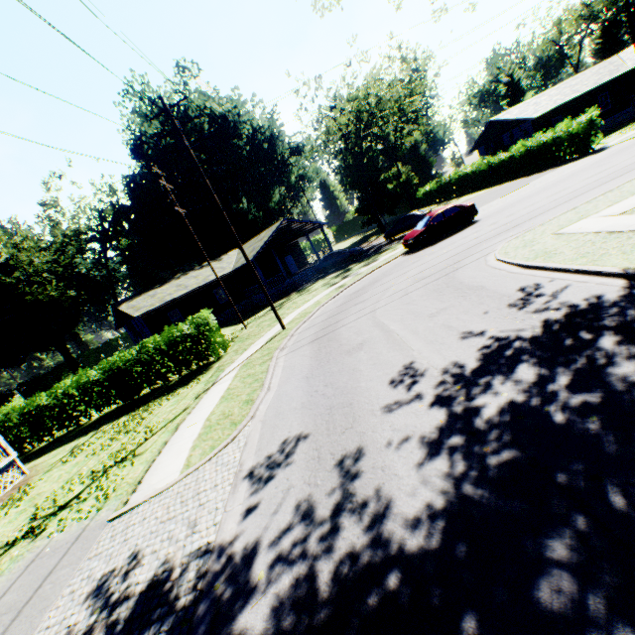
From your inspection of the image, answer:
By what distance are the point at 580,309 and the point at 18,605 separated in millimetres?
12198

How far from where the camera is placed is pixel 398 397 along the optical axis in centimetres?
641

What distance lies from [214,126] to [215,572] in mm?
58808

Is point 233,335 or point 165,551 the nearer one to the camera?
point 165,551

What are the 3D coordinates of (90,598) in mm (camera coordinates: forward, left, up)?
(5160, 3685, -4572)

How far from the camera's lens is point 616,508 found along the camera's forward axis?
120 inches

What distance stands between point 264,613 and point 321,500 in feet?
4.88

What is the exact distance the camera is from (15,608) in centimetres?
589

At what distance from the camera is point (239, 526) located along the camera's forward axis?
5.12 meters

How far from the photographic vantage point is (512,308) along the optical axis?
766 centimetres

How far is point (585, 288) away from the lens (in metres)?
6.98

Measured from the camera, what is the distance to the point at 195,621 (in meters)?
3.96

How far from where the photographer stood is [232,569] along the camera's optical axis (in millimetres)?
4426

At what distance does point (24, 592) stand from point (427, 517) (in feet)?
26.3

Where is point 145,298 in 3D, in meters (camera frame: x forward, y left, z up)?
(30.61, 16.60, 1.87)

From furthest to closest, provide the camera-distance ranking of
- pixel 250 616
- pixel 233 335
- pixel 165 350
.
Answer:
pixel 233 335, pixel 165 350, pixel 250 616

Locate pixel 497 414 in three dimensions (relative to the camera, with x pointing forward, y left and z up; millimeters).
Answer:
(4812, -2730, -1466)

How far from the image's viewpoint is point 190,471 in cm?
737

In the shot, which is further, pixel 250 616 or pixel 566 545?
pixel 250 616

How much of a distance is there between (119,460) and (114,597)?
6.50 metres

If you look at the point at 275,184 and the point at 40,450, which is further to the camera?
the point at 275,184

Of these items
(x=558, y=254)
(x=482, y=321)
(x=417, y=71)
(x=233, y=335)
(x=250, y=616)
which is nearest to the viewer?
(x=250, y=616)

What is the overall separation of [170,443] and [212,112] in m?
51.2
